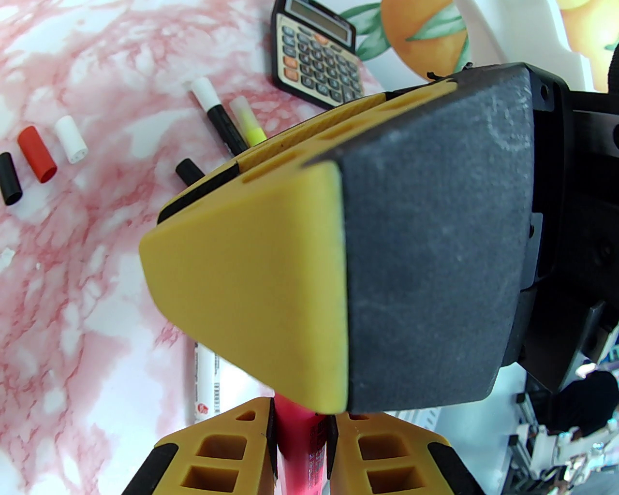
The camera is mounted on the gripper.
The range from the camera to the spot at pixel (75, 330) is 14.5 cm.
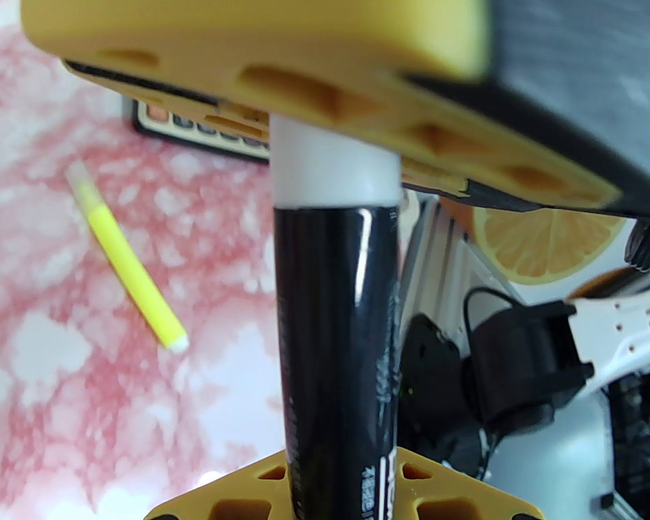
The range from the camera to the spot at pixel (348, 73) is 2.9 cm.
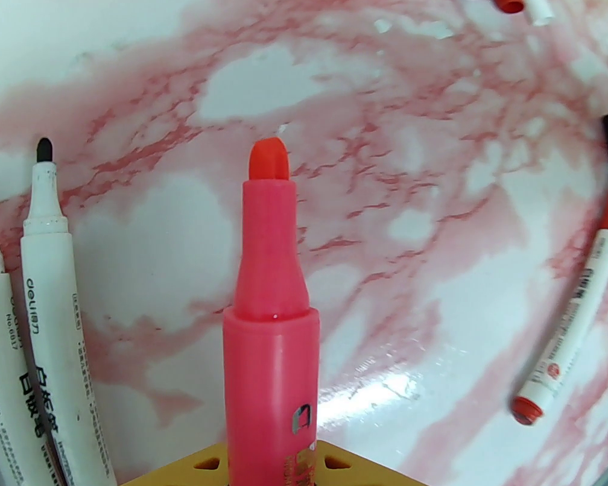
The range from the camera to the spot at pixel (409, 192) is 13.3 cm.
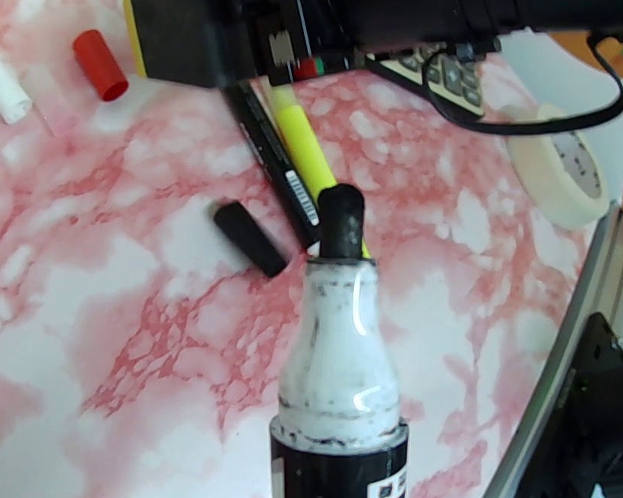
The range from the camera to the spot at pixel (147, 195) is 22.0 cm.
